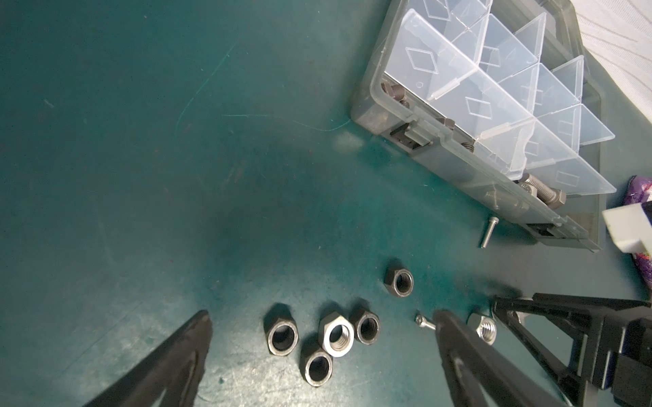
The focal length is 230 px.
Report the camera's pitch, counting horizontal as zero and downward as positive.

About 67 degrees

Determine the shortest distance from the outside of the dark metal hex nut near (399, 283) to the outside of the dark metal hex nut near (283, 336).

About 3.1 inches

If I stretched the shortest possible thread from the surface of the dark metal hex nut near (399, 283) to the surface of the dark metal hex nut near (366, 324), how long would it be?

About 0.9 inches

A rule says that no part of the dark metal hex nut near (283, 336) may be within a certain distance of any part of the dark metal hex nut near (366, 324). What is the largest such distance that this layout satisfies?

About 1.7 inches

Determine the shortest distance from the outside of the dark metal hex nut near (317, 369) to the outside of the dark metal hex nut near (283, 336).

About 0.5 inches

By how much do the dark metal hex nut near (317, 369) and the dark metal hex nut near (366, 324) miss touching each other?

About 0.9 inches

